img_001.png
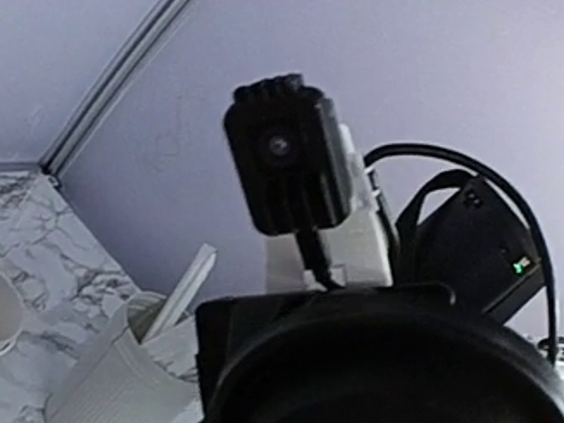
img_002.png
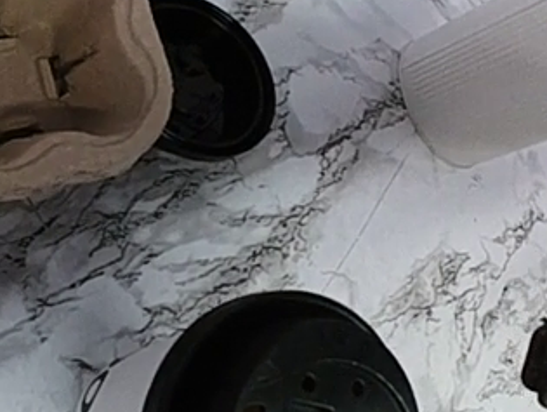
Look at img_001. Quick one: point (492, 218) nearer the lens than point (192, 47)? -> Yep.
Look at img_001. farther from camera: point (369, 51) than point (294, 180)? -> Yep.
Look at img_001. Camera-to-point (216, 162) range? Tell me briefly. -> Roughly 0.842 meters from the viewpoint.
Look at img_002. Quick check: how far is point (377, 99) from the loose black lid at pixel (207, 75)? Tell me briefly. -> It's about 0.132 meters.
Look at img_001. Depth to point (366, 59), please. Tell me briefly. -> Estimated at 0.765 meters.
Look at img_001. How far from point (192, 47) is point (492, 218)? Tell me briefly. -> Around 0.679 meters.
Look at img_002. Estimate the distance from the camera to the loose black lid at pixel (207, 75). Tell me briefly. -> Around 0.302 meters.
